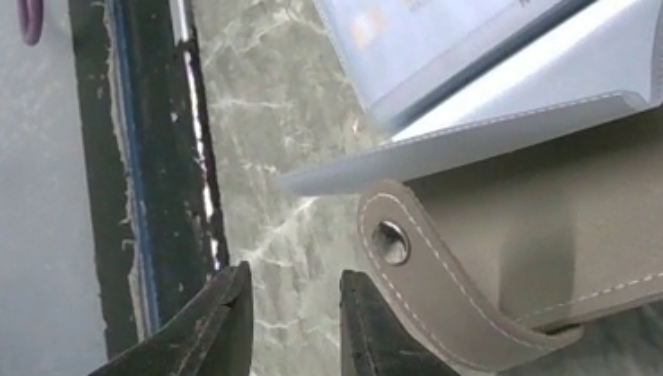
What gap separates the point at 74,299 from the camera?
17.56 inches

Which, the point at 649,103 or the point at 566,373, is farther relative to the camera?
the point at 566,373

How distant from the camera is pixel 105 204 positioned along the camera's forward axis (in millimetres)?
410

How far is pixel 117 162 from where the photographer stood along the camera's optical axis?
0.398m

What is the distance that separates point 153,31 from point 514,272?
260 millimetres

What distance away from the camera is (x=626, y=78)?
0.156m

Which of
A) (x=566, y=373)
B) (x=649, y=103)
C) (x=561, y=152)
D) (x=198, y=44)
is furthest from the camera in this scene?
(x=198, y=44)

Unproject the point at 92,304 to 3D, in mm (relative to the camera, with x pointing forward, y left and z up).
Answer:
(423, 131, -64)

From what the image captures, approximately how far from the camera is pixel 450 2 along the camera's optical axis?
0.665ft

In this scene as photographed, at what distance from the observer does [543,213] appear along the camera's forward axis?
0.170 meters

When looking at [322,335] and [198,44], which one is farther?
[198,44]

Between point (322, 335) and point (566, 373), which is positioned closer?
point (566, 373)

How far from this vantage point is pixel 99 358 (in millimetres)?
417

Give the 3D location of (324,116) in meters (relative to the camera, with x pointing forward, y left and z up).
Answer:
(0.276, 0.003, 0.025)

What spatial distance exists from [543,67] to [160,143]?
0.226 metres

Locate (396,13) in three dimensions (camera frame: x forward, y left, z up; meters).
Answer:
(0.216, -0.018, 0.048)

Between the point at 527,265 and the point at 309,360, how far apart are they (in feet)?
0.427

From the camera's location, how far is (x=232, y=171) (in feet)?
1.058

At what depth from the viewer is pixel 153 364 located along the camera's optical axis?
9.5 centimetres

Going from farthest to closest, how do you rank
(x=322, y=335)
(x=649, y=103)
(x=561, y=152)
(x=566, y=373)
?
(x=322, y=335) > (x=566, y=373) > (x=561, y=152) > (x=649, y=103)

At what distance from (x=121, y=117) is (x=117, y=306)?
0.096 metres

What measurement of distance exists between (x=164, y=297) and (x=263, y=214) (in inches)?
3.58
